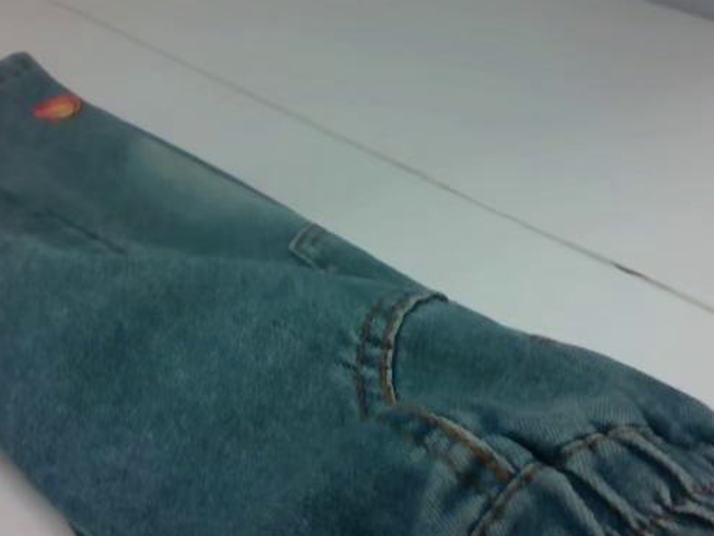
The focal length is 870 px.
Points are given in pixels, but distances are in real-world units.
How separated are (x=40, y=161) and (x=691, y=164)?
36.9 cm

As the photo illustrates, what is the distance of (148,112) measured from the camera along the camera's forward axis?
495mm

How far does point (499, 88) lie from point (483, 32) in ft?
0.475

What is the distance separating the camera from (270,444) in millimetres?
263

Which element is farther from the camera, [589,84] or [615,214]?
[589,84]

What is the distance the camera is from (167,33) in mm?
628

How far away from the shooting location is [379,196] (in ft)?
1.441

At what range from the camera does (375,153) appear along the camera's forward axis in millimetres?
488

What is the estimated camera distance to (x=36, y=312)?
30.4cm

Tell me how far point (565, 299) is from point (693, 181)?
0.181 meters

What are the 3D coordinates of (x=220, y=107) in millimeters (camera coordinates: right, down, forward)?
(-81, -95, 516)

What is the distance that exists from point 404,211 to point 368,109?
13.9cm

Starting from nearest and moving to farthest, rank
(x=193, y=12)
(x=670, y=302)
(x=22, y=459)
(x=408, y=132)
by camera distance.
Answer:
(x=22, y=459) < (x=670, y=302) < (x=408, y=132) < (x=193, y=12)

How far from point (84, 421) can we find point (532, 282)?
199 millimetres

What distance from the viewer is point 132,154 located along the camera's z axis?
426 mm

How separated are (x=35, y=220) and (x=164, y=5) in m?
0.379

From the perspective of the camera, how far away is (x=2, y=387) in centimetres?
28.6

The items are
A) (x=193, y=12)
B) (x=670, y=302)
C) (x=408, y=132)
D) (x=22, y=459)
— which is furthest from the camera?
(x=193, y=12)

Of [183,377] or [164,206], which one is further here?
[164,206]

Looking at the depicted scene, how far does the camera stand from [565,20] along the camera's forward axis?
79.6cm

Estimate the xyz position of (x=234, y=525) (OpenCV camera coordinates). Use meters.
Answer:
(-0.034, 0.072, 0.243)

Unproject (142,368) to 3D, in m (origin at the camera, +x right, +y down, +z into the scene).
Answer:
(-0.071, 0.033, 0.287)
